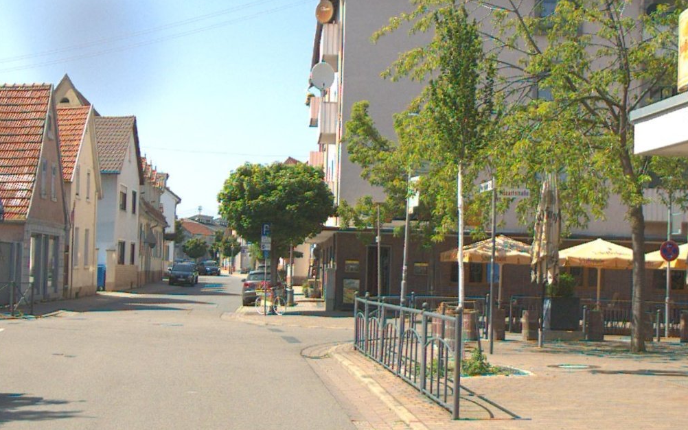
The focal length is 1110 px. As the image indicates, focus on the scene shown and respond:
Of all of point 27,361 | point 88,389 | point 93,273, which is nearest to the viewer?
point 88,389

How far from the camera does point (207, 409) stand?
1143 cm

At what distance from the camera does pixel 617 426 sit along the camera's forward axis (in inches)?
399

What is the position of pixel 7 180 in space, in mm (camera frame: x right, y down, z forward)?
(-11649, -1140, 38018)

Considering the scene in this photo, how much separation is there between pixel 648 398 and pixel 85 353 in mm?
10616

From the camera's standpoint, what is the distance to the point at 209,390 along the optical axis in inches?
529

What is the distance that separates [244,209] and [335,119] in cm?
582

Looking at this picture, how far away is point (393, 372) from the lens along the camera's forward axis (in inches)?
609

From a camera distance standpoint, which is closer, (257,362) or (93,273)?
(257,362)

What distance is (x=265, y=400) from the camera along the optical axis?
12.3 meters

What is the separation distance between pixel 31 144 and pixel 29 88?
2.76 metres

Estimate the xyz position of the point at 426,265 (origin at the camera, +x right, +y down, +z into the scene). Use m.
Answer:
(3.00, 1.75, 40.59)

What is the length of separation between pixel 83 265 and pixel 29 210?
1061 cm

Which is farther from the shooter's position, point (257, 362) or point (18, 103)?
point (18, 103)

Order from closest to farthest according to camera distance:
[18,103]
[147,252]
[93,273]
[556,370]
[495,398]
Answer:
[495,398], [556,370], [18,103], [93,273], [147,252]

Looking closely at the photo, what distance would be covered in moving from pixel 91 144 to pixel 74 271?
19.9 feet

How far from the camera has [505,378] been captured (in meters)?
14.4

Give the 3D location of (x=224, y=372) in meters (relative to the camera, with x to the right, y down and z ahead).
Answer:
(-1.72, 2.17, 15.83)

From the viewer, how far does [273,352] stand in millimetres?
20457

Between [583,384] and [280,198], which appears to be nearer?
[583,384]

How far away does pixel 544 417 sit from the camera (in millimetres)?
10660

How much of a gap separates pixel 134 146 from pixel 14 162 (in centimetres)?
2401

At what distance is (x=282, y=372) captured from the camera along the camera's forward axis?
52.4 ft
